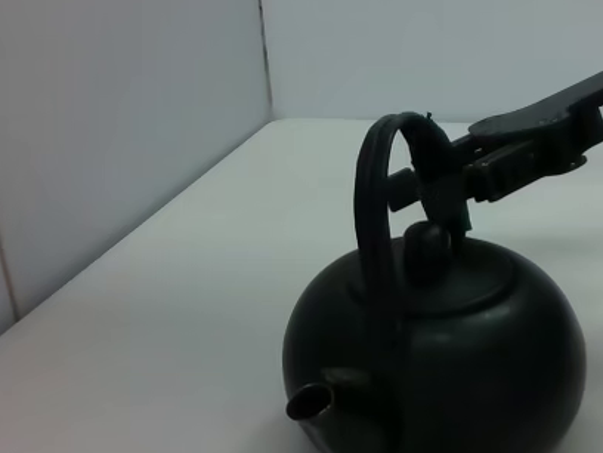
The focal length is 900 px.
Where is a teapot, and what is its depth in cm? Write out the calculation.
Position in the image: (435, 350)
Edge pixels: (326, 269), (584, 376)
Size in the image = √((584 - 326)² + (376 - 269)²) = 279 px
Physical size ≈ 12.1 cm
Depth = focal length × physical size / size in the image = 900 × 12.1 / 279 = 39.0 cm
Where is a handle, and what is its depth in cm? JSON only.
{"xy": [429, 144], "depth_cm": 40.8}
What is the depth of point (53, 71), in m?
0.590
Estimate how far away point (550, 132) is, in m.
0.430
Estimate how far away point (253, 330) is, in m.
0.535
